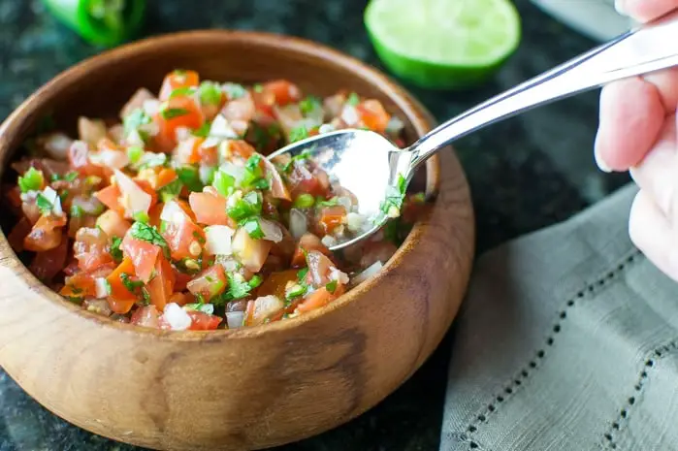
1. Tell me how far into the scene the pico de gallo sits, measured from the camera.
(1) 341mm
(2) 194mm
(1)
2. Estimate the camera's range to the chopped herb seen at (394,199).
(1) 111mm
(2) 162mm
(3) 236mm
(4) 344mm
(4)
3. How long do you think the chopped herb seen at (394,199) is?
14mm.
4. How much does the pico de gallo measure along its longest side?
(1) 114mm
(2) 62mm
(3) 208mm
(1)
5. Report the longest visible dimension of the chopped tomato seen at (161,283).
14mm.
